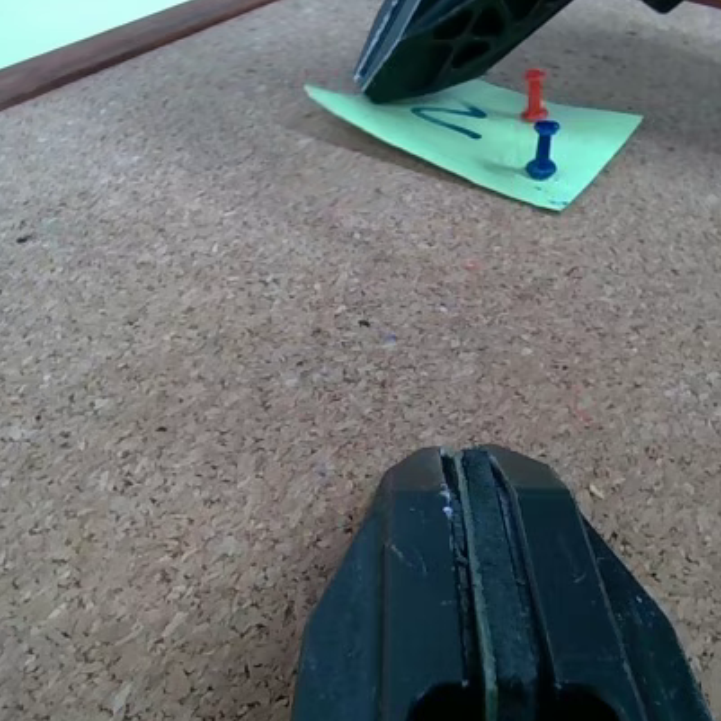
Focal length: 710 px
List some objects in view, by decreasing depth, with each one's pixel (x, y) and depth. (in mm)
red push pin: [536, 112]; 192 mm
green sticky note: [471, 130]; 187 mm
blue push pin: [542, 168]; 172 mm

